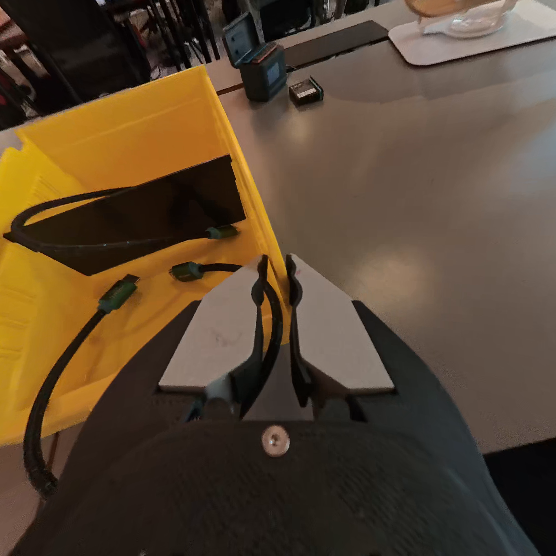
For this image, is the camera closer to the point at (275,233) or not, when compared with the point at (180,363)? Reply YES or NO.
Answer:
NO.
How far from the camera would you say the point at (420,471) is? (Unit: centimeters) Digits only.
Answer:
4.5
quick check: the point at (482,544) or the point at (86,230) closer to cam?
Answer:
point at (482,544)
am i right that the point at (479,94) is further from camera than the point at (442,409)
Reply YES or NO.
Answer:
YES.
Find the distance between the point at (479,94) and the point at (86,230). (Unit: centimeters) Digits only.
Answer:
48.0
